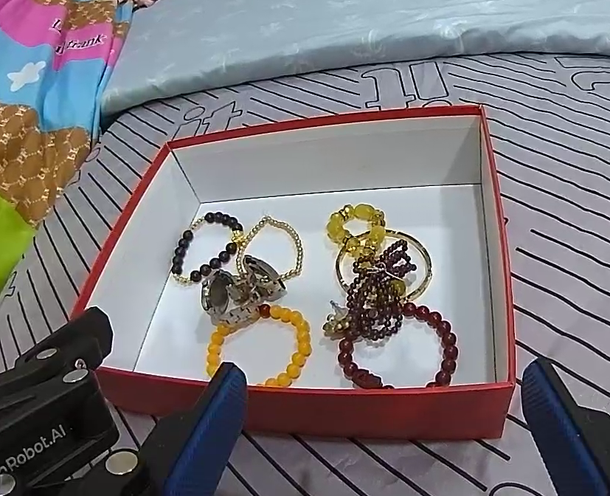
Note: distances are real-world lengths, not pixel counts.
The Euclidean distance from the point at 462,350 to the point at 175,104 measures 454 mm.
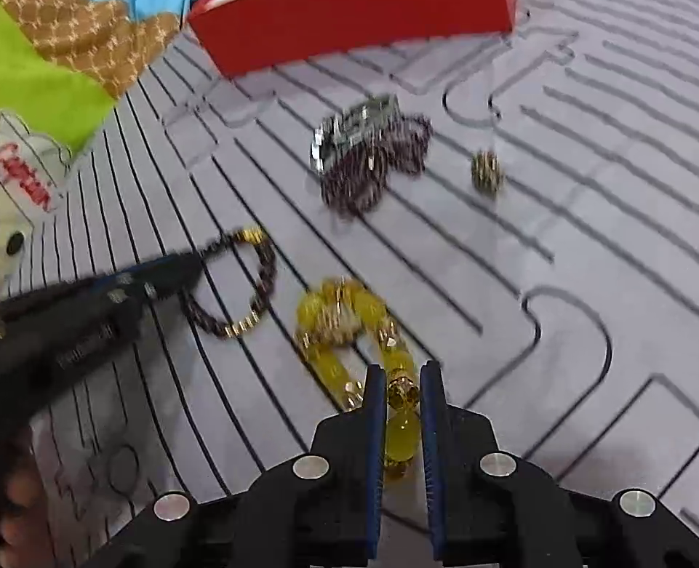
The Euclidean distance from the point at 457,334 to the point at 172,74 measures 395 mm.
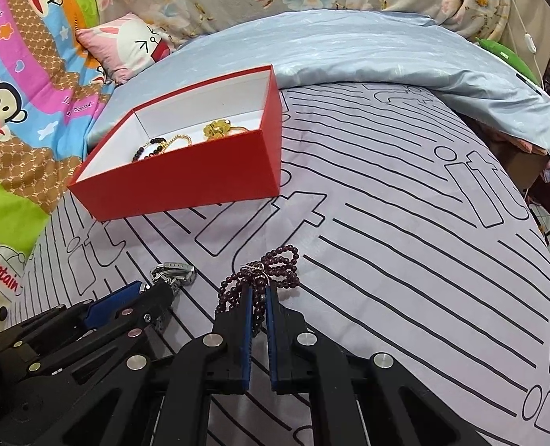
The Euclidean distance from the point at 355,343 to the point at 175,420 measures 114 mm.
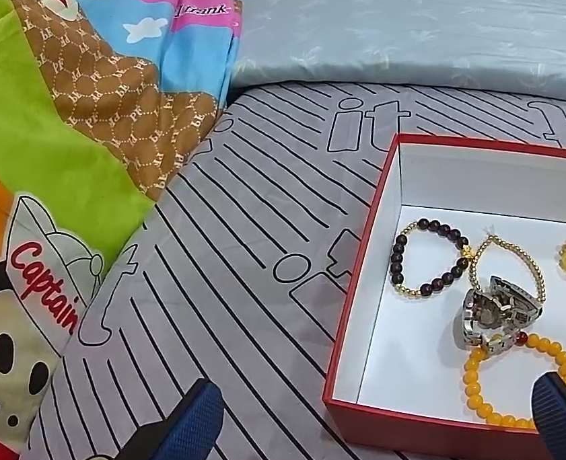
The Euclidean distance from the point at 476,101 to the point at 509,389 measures 317 mm.
